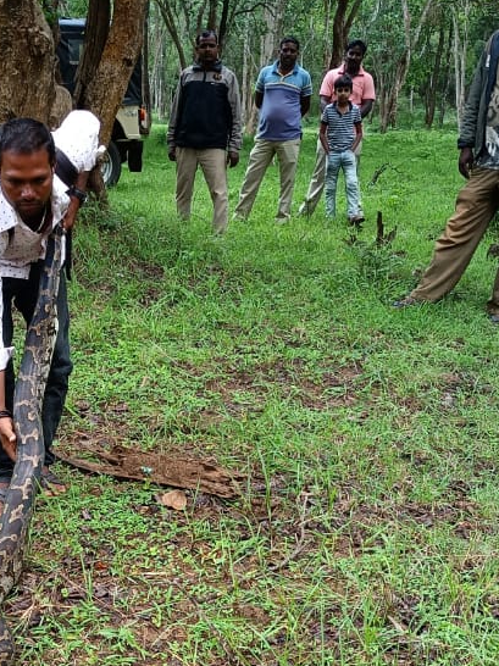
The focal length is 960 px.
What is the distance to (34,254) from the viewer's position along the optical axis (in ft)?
16.1

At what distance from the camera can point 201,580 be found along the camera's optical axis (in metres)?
4.59

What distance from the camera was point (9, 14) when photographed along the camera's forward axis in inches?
331

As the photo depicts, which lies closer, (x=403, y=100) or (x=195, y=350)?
(x=195, y=350)

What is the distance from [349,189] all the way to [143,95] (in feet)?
29.4

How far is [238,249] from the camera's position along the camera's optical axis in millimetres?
11022

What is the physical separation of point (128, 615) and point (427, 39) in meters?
41.8

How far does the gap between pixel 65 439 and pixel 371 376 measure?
2554 mm

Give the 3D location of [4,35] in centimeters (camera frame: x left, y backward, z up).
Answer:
(213, -848, 253)

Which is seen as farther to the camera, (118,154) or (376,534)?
(118,154)

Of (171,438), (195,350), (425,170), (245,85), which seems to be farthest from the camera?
(245,85)

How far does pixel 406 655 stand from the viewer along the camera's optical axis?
411 centimetres

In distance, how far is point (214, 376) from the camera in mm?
7331

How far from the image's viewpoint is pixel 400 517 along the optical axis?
5292 mm

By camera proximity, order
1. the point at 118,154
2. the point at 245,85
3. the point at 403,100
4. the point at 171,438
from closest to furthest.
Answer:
the point at 171,438 < the point at 118,154 < the point at 245,85 < the point at 403,100

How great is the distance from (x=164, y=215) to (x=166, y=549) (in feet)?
28.9

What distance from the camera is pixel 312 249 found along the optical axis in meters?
11.4

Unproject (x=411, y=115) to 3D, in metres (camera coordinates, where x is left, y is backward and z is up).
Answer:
(-8.07, -53.16, 10.90)

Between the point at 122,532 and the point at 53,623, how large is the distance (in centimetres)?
87

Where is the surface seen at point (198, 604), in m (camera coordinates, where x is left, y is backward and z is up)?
(0.24, -4.38, -1.27)

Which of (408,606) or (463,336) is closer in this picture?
(408,606)

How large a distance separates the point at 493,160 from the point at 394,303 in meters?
1.50

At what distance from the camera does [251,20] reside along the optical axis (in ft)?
136
